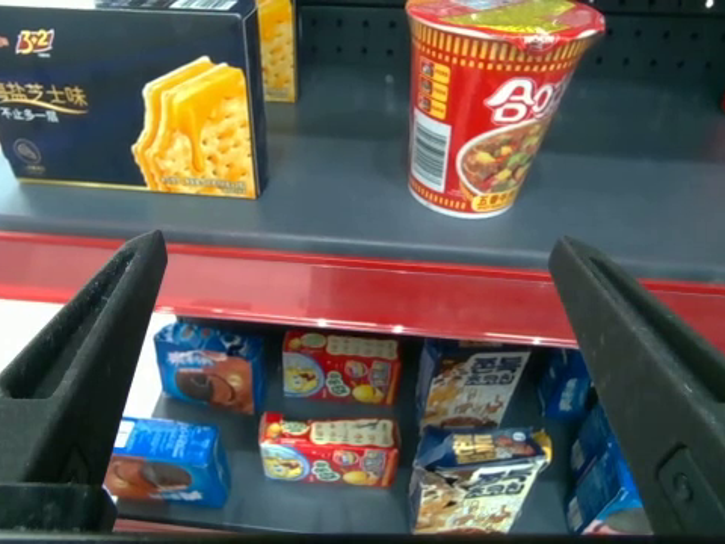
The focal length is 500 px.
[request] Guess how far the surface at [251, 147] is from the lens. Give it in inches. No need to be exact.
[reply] It's roughly 9 inches from the lens.
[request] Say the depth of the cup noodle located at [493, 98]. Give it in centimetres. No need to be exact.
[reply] Depth: 19 centimetres.
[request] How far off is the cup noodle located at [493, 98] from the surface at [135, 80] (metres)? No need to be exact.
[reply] roughly 0.15 metres
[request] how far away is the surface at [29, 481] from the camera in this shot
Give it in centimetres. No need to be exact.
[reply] It's about 6 centimetres away.
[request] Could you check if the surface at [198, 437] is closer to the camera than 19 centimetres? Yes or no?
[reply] No
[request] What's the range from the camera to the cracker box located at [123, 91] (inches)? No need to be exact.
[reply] Estimated at 8 inches.
